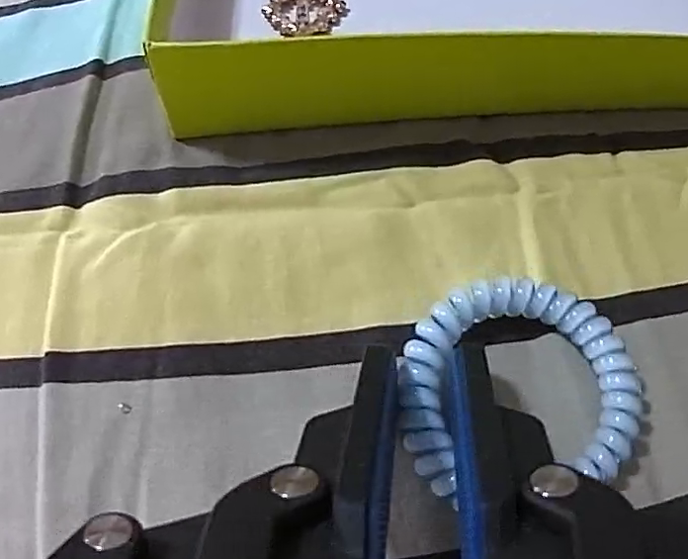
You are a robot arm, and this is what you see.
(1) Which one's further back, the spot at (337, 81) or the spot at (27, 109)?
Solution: The spot at (27, 109).
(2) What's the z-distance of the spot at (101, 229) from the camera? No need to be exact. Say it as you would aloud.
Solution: Fifteen centimetres.
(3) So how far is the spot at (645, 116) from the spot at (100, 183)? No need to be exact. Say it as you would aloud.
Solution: Sixteen centimetres.
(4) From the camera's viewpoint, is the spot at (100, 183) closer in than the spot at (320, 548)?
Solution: No.
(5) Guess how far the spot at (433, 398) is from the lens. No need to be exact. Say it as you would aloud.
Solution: Twelve centimetres.
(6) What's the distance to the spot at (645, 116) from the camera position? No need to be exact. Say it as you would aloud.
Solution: Sixteen centimetres.
